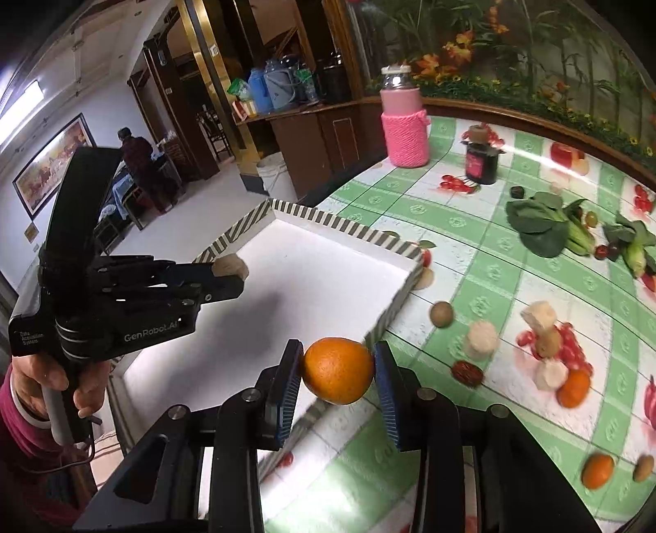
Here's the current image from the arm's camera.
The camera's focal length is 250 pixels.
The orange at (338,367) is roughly 32 mm across.
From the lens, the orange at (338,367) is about 100 mm away.
